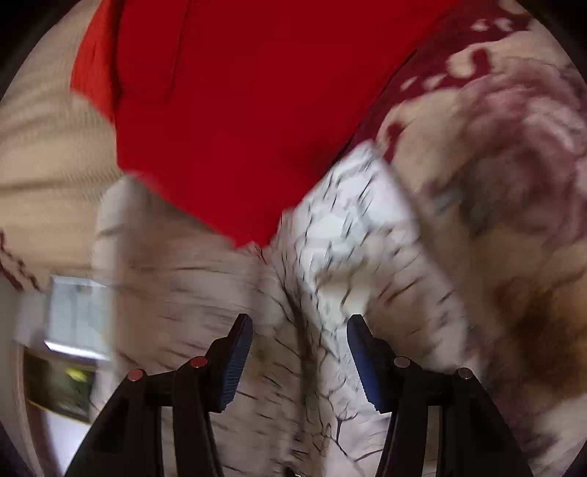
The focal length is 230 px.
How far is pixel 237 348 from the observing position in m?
0.091

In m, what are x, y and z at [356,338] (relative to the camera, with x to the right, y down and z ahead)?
(0.027, 0.038, 0.094)

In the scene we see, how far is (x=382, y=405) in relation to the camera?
6.2cm

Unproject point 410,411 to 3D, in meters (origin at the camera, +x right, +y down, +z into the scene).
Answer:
(0.034, 0.046, 0.048)

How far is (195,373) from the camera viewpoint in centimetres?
6.7

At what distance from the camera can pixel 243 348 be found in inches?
3.85

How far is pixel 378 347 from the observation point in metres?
0.083

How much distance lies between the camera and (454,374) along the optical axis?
0.197 ft

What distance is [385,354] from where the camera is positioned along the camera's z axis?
3.11 inches

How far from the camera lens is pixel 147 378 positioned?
0.064m

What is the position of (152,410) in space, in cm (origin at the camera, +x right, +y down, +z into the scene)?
(-5.1, 5.6, 5.3)

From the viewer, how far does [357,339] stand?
0.093 metres

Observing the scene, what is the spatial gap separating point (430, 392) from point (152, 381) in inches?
4.06
